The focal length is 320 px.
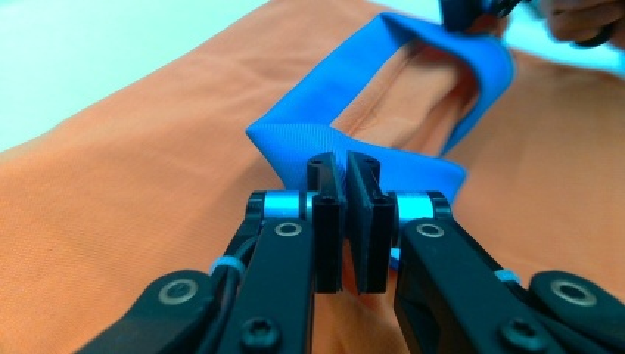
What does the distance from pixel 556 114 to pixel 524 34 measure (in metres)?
0.145

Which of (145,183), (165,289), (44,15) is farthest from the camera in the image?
(44,15)

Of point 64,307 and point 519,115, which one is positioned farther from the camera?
point 519,115

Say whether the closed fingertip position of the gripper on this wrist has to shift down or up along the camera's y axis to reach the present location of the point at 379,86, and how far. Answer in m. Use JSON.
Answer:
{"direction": "up", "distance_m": 0.059}

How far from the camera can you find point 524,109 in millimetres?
239

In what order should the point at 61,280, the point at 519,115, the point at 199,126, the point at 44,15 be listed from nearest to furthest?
the point at 61,280 < the point at 199,126 < the point at 519,115 < the point at 44,15

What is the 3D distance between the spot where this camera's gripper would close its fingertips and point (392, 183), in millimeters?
26

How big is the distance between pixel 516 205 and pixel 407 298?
0.456ft

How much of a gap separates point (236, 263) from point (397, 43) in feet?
0.586

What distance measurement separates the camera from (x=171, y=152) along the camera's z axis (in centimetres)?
18.4

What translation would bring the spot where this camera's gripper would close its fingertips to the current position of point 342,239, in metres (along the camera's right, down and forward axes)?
(-0.001, 0.009, -0.027)

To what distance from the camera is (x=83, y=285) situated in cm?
13.3

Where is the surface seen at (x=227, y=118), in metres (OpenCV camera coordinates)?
(-0.055, -0.038, 0.207)

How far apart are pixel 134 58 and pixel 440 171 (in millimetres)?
238

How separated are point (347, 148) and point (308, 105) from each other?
0.174 feet

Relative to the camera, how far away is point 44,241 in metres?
0.144

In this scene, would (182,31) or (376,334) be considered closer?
(376,334)

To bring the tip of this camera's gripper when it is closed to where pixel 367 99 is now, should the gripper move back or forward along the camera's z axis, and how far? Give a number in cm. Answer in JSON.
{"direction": "forward", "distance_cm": 6.2}

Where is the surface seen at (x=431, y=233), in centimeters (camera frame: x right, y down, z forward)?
(2.8, 1.4, 7.6)

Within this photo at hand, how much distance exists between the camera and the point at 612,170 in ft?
0.665

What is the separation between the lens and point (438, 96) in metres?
0.177

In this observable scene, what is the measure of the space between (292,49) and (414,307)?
0.235 metres

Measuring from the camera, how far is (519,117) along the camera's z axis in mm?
232

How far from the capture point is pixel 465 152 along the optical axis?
205 mm

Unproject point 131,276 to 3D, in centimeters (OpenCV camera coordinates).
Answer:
(-7.8, 4.3, 13.8)

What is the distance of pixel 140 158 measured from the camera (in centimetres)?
18.0

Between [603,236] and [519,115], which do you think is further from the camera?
[519,115]
